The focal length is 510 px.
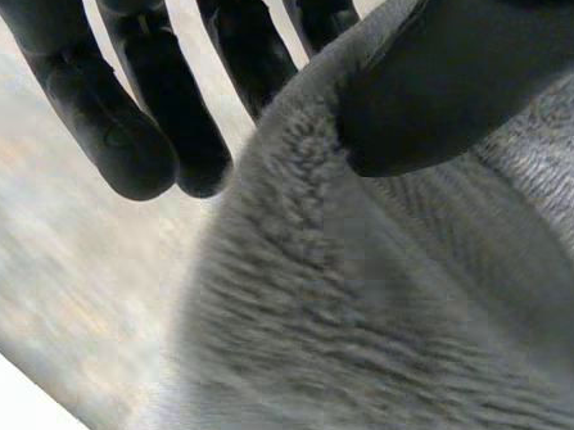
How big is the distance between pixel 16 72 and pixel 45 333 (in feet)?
1.024

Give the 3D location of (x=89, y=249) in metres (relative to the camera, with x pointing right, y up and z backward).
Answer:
(-0.241, -0.042, -0.613)

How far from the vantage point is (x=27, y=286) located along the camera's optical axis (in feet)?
1.982

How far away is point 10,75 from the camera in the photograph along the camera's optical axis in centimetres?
55.7

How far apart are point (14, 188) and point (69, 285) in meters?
0.133

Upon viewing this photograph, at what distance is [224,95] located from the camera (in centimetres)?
61.9

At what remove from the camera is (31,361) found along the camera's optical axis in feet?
2.035

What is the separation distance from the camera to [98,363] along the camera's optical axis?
63.9 centimetres

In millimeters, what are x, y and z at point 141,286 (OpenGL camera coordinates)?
(-183, -90, -636)

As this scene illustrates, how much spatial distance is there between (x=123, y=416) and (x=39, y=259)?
233 millimetres

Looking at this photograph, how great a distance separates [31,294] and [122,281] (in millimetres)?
107

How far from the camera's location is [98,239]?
61.3cm

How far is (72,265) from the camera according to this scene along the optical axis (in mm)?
612

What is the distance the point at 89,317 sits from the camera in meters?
0.627
